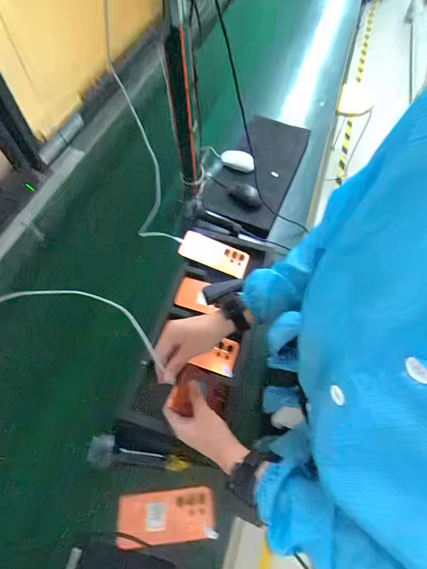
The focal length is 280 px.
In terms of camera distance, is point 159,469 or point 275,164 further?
point 275,164

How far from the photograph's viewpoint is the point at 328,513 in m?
0.320

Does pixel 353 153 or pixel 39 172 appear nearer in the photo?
pixel 39 172

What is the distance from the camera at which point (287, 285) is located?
0.429 meters

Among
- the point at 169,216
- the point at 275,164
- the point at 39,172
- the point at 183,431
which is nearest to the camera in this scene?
the point at 39,172

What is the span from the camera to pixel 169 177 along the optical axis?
777 millimetres

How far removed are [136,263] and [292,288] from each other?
388mm

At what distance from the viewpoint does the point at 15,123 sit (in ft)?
0.946

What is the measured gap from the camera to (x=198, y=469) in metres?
0.542

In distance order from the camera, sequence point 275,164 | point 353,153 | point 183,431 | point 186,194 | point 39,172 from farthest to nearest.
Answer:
point 353,153
point 275,164
point 186,194
point 183,431
point 39,172

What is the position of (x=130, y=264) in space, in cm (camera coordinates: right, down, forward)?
(-19.3, -4.6, 66.4)

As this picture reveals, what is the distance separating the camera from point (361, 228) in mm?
293

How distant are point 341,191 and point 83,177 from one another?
1.523 ft

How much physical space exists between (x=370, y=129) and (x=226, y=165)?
1434 mm

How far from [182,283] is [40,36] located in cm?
48.1

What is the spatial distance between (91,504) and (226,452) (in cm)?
30.2

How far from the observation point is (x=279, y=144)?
1.097 meters

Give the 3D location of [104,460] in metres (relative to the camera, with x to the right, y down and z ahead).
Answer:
(-0.199, 0.321, 0.518)

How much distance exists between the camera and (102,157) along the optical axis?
52.5 cm

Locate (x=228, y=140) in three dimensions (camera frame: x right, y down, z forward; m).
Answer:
(0.056, -0.535, 1.059)

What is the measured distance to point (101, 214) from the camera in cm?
61.0

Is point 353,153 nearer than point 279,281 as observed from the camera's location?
No

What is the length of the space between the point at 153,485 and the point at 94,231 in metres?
0.524
